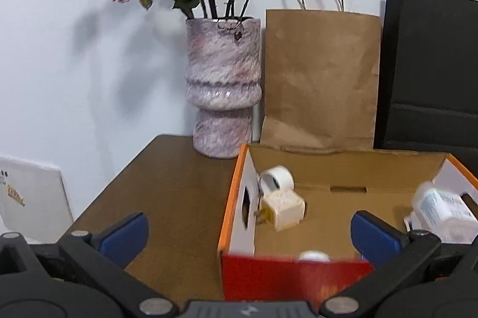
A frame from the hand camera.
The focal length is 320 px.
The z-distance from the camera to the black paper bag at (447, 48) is 44 centimeters.
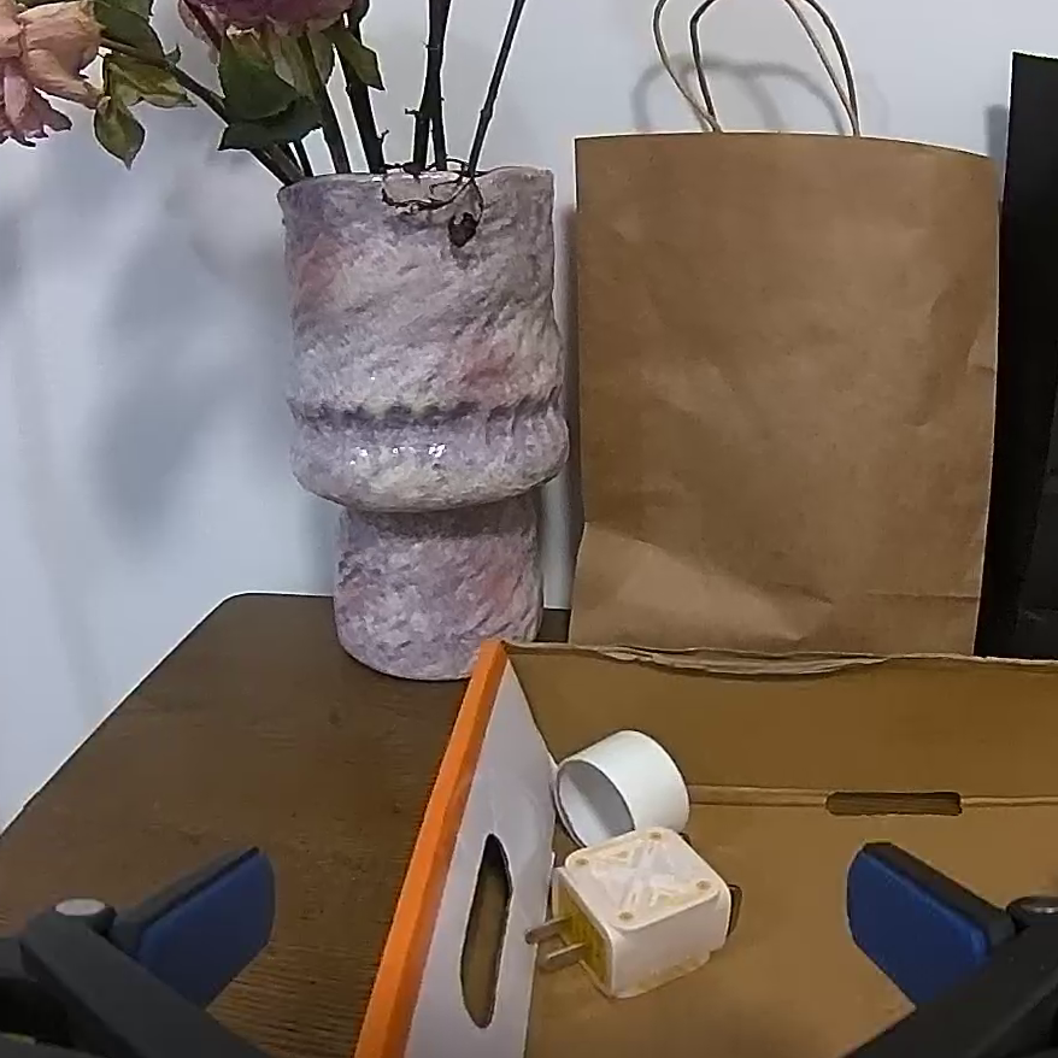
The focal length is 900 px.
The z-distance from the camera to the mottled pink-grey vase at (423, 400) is 36 centimeters.
